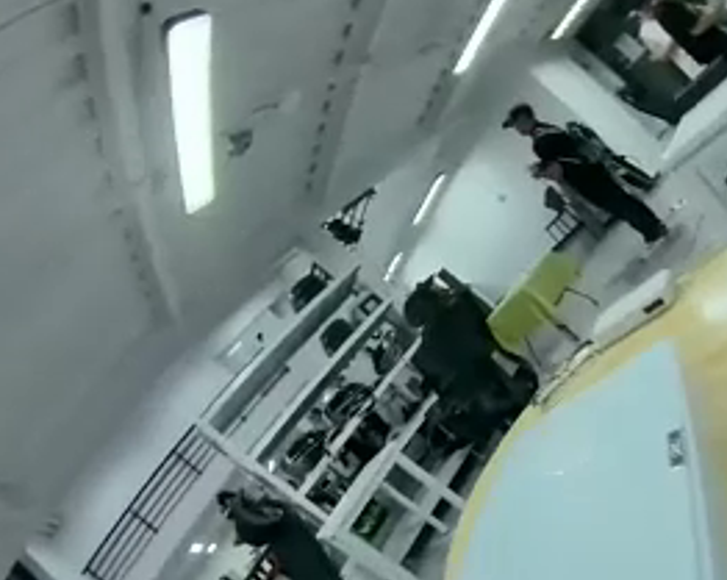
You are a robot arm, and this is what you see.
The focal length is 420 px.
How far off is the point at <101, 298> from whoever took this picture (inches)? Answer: 117.4
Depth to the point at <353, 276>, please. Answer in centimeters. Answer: 386.3
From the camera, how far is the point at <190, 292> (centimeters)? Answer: 397.1
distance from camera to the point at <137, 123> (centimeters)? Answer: 213.6
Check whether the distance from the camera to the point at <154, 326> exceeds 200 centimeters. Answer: yep
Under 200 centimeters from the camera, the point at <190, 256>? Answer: nope
